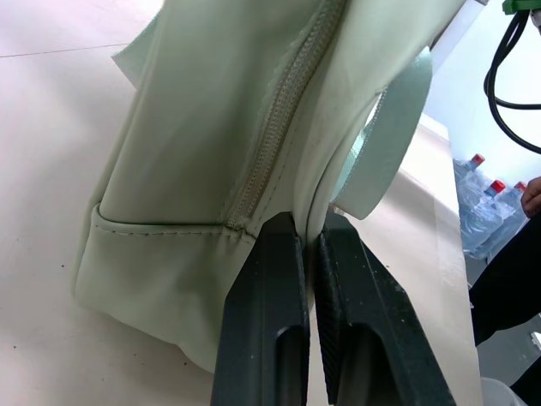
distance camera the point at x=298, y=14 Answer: Around 8.0 cm.
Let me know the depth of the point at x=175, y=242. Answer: Around 10.8 cm.
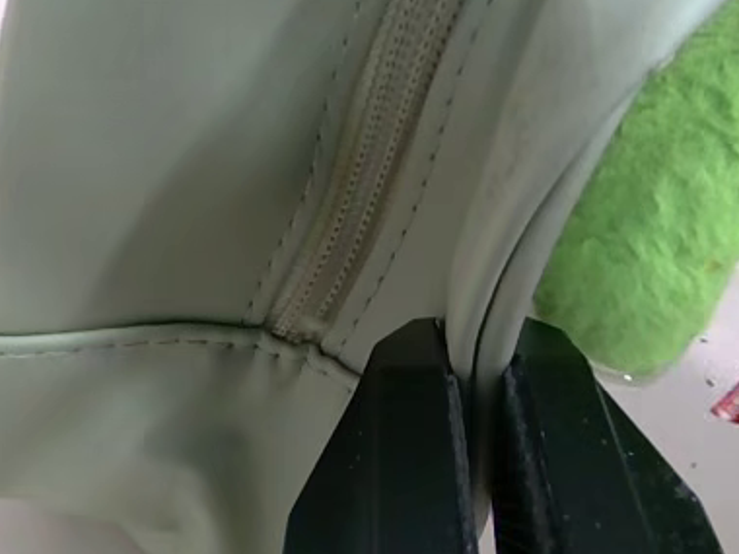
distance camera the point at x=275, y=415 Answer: Around 11.7 cm.
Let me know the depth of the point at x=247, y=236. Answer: Around 10.6 cm.
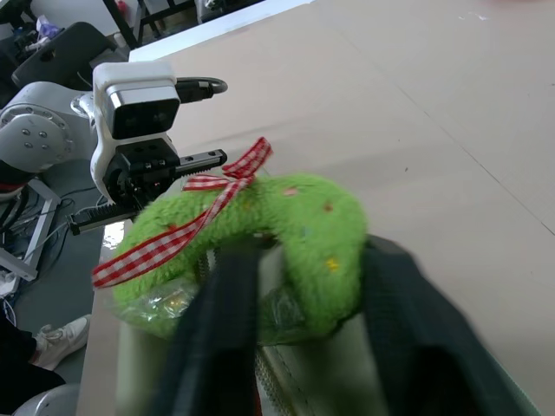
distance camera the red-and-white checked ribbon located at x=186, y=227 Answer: Around 9.8 cm.
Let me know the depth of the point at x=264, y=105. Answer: Around 46.3 cm.
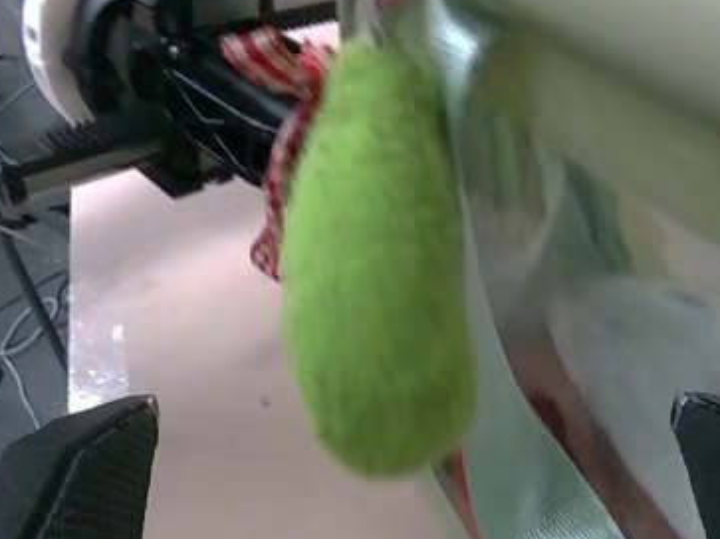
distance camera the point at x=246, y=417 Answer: Around 24.6 cm.
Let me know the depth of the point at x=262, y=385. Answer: Around 25.4 cm.
